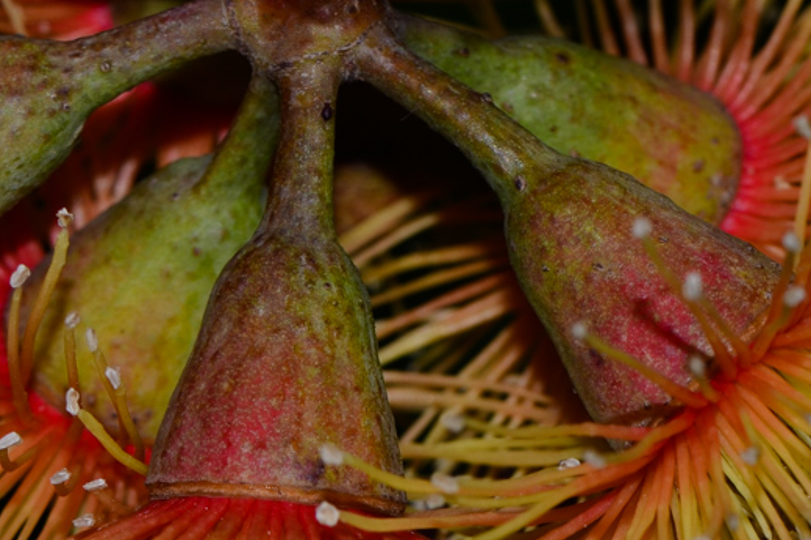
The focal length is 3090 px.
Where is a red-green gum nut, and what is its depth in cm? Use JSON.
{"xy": [283, 348], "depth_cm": 11.4}
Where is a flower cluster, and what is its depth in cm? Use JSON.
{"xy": [333, 294], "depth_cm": 11.5}
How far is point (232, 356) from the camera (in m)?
0.115
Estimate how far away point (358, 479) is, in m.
0.115
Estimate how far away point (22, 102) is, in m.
0.115
